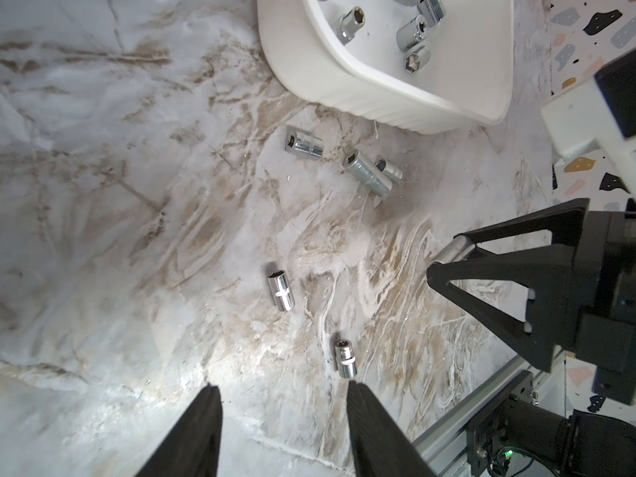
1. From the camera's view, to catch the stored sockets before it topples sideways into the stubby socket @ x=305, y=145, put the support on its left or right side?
left
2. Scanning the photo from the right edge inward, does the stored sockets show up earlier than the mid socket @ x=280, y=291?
yes
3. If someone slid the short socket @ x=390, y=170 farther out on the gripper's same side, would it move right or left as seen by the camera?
right
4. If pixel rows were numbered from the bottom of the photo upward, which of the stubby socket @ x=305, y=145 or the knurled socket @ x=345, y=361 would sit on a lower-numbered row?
the knurled socket
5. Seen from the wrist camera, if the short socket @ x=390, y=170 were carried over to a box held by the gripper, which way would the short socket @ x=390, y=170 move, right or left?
left
